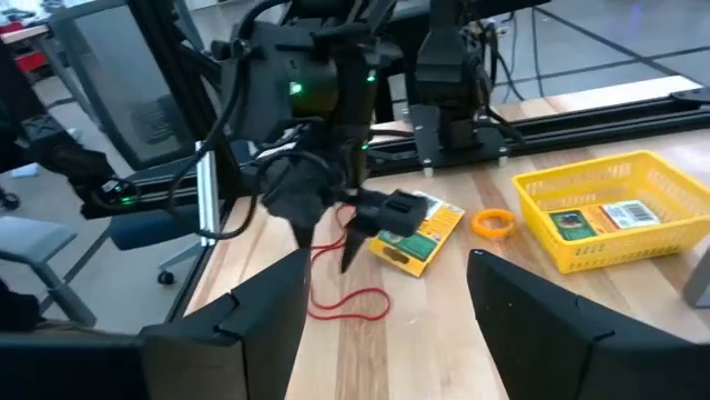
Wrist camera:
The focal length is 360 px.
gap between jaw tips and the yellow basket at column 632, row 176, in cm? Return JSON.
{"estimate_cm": 42.5}
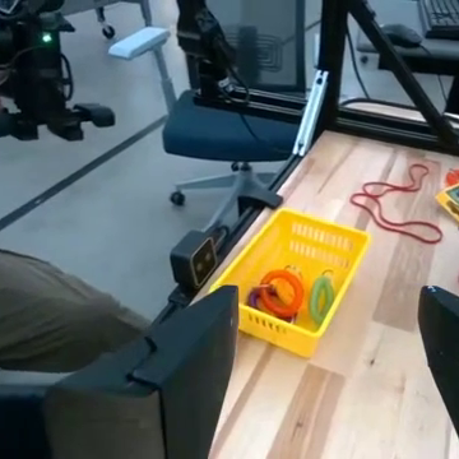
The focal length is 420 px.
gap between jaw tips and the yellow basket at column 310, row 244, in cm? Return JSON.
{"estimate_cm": 37.5}
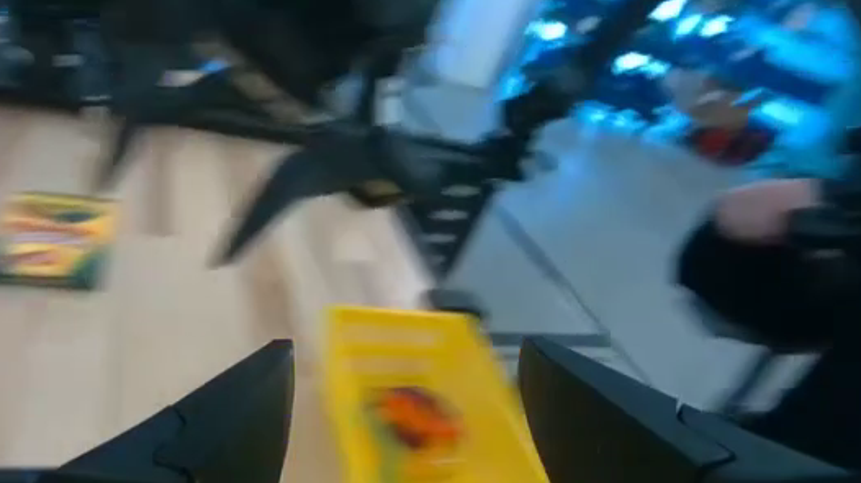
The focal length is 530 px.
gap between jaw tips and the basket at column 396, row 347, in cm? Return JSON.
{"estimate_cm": 26.9}
